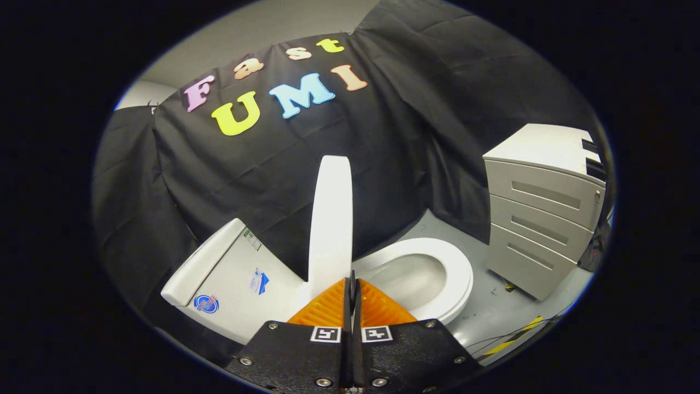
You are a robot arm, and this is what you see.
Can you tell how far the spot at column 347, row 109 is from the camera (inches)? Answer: The camera sees the spot at column 347, row 109 at a depth of 39.1 inches.
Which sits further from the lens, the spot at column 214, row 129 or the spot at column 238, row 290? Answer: Between the spot at column 238, row 290 and the spot at column 214, row 129, the object deeper in the scene is the spot at column 214, row 129.
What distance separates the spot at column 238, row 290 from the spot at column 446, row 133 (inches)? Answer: The distance of the spot at column 238, row 290 from the spot at column 446, row 133 is about 46.3 inches.
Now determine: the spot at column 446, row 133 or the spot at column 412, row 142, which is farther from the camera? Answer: Given the spot at column 446, row 133 and the spot at column 412, row 142, the farther one from the lens is the spot at column 412, row 142.
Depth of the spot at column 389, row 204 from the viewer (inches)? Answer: The photo places the spot at column 389, row 204 at a depth of 45.1 inches.
